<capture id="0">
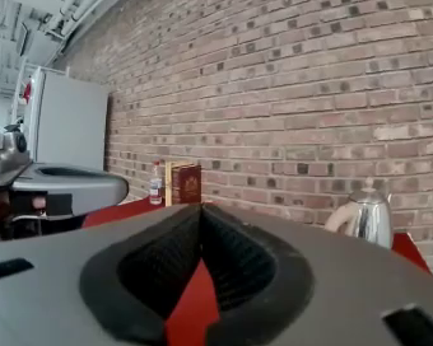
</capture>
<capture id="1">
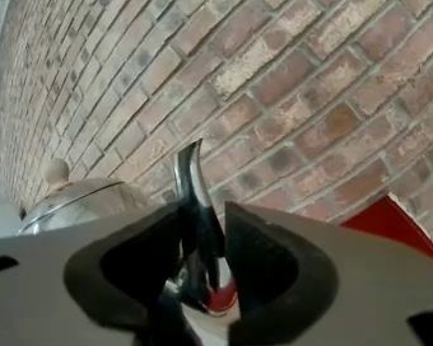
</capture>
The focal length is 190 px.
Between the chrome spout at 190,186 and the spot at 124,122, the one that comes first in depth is the chrome spout at 190,186.
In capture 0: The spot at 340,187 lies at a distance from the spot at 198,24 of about 101.9 cm.
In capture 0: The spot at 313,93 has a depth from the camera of 62.5 cm.
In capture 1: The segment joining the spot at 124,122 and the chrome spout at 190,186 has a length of 39.8 cm.
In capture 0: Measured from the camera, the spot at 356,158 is 59.8 cm away.
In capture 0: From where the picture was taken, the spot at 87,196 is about 15.3 cm away.
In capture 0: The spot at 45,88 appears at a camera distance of 85.5 cm.
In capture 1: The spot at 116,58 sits 36.9 cm from the camera.
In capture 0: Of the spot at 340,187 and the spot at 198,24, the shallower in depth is the spot at 340,187.
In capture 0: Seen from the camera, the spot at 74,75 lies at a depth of 183.9 cm.
